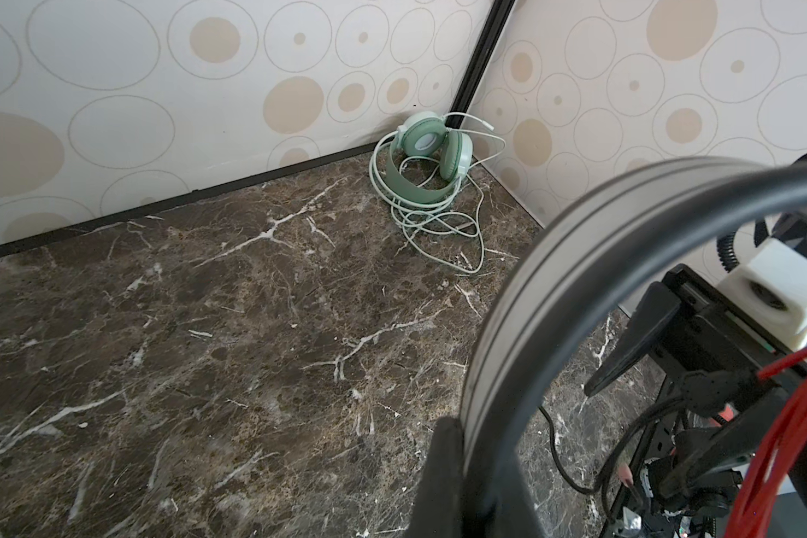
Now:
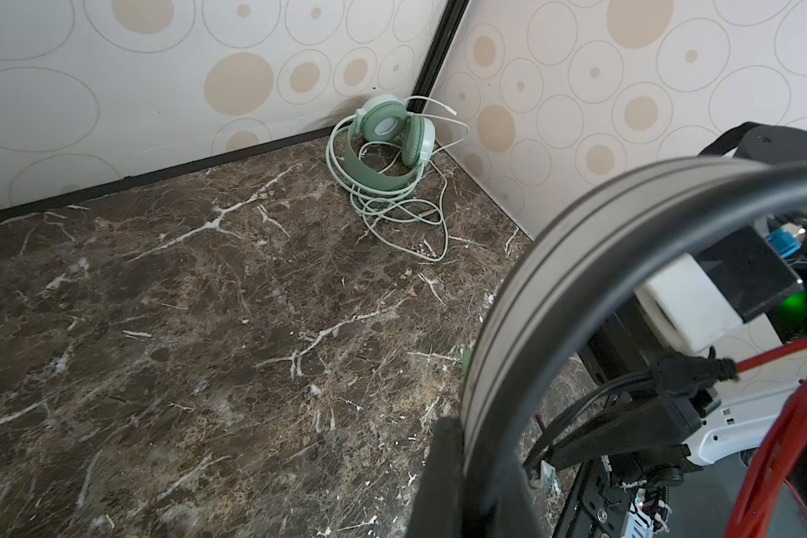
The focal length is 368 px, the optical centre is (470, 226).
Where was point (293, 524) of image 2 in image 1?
[334, 522]
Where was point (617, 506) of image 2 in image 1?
[658, 534]
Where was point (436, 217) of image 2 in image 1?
[472, 229]
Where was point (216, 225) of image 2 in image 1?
[270, 235]
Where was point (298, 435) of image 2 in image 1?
[340, 437]
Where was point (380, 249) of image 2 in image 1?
[418, 260]
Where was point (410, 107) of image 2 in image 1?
[448, 123]
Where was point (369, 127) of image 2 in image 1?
[410, 142]
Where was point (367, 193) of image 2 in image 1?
[407, 206]
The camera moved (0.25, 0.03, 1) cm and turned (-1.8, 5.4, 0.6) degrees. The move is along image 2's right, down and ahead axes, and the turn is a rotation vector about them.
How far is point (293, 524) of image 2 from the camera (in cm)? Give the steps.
Match in image 1: (334, 522)
Lens distortion: small, but non-square pixels can throw off triangulation
Depth ~ 37.9 cm
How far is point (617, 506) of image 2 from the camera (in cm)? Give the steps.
Match in image 1: (658, 534)
Lens distortion: small, but non-square pixels can throw off triangulation
Depth ~ 52.8 cm
